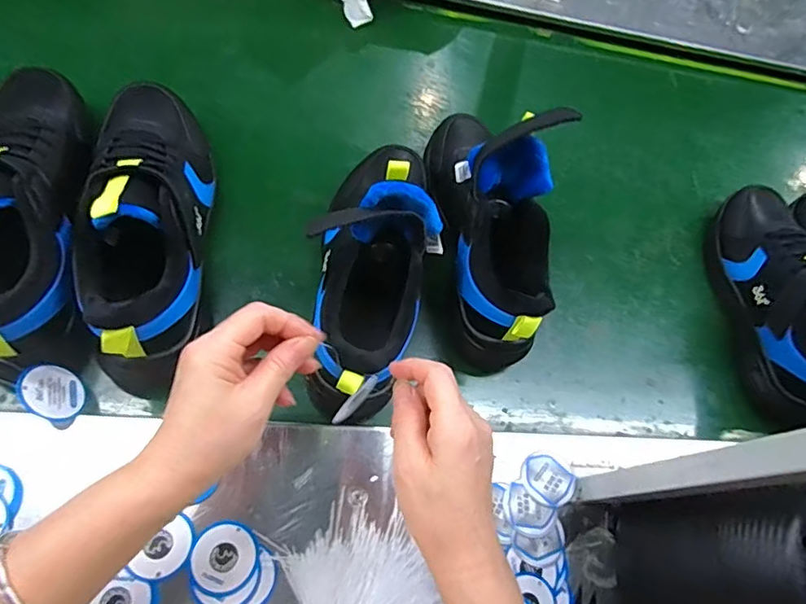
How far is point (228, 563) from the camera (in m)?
0.396
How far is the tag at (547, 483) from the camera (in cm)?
48.0
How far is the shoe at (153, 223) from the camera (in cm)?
47.4
